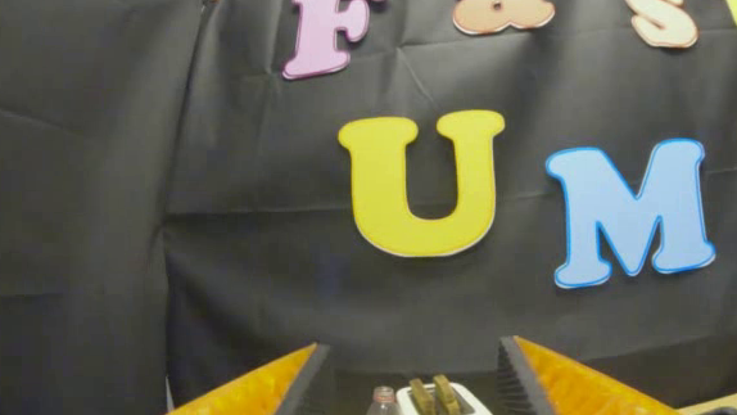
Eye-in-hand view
depth of point (407,220)
82.2 cm
need distance point (407,220) to point (206,357)
65.7 cm
Estimate depth: point (710,198).
60.7 cm
Camera distance of point (426,258)?
79.9 cm
How far off is point (420,213) from whoever took this picture?
82.2 cm
